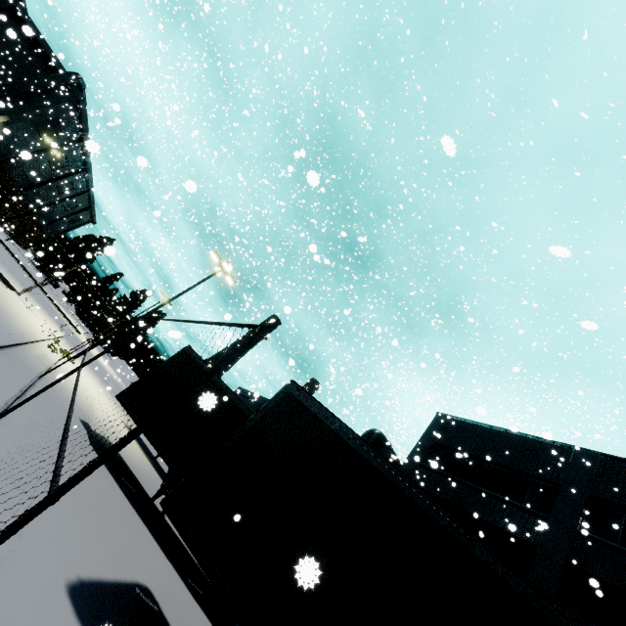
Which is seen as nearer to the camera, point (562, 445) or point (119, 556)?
point (119, 556)

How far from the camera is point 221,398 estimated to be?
1082 centimetres

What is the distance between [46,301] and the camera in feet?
96.6

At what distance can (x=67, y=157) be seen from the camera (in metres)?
48.2

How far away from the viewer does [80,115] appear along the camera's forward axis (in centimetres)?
3950

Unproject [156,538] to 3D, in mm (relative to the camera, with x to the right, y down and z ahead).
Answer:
(-4326, 6252, 8680)

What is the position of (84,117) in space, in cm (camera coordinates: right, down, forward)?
(-2916, -2492, 3997)

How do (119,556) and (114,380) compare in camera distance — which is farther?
(114,380)

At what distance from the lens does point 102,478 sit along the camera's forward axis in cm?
828

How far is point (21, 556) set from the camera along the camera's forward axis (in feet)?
12.5

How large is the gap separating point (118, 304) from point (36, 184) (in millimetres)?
23671

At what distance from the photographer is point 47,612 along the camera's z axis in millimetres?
3562

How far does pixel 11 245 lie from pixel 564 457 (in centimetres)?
6070

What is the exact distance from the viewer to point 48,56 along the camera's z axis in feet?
117

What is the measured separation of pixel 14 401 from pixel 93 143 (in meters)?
5.46

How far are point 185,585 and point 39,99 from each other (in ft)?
162

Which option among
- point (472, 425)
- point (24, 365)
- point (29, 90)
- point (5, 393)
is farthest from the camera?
point (29, 90)

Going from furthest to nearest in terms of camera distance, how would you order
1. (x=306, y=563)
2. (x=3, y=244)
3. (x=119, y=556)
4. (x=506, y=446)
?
(x=3, y=244), (x=506, y=446), (x=119, y=556), (x=306, y=563)

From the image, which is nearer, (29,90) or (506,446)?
(506,446)

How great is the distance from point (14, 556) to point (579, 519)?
745 inches

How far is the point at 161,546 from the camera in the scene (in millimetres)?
8570

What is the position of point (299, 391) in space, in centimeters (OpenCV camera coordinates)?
(-25, 150, 598)

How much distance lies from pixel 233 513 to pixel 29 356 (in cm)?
984
